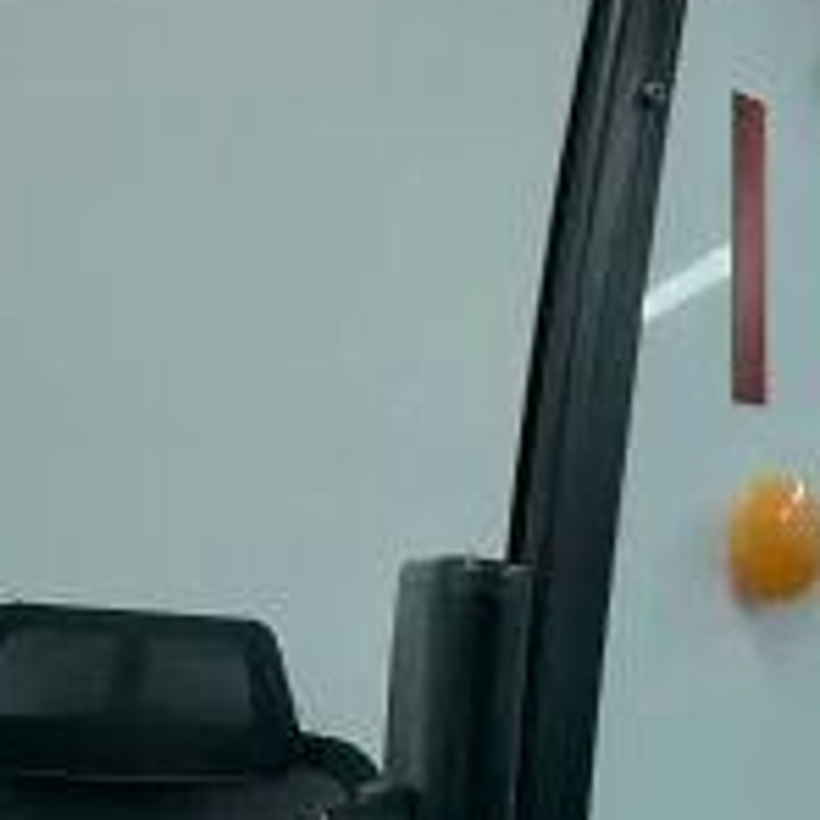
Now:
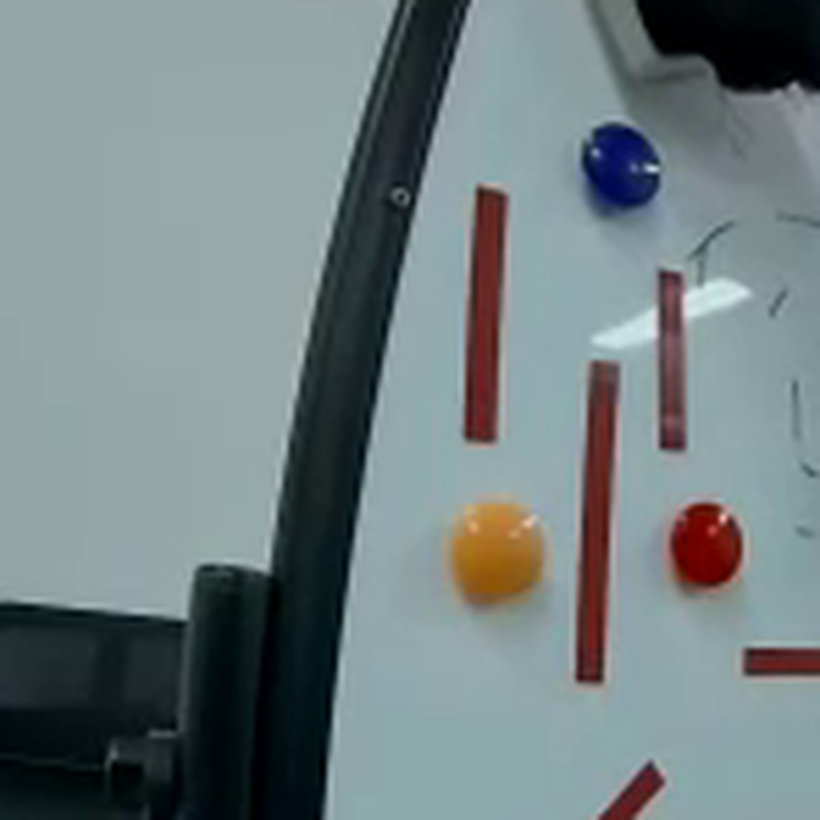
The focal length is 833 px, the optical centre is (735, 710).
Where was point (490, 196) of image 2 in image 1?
[748, 115]
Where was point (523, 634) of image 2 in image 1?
[796, 635]
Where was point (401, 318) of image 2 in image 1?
[659, 253]
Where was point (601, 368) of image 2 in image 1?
out of view
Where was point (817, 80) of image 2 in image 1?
out of view
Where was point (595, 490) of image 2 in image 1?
out of view
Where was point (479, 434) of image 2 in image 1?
[749, 397]
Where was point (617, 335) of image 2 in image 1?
out of view
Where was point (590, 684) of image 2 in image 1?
out of view
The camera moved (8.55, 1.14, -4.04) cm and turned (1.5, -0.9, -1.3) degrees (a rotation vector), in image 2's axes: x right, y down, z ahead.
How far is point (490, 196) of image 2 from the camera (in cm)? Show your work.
In image 1: (748, 115)
Lens distortion: too large to triangulate
Depth by eye: about 23.0 cm
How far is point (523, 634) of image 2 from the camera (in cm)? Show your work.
In image 1: (796, 635)
Lens distortion: small
Without the rotation = (796, 635) rotated by (-1.5, 0.9, 1.3) degrees = (810, 658)
Parallax in x = 810 - 523 = 287 px
Pixels from centre = 810 - 735 = 75 px
Depth = (focal length * move right - pixels from centre * move ahead) / parallax = (833 * 8.55 - 75 * (-4.04)) / 287 = (7122.15 - (-303)) / 287 = 7425.15 / 287 = 25.9 cm
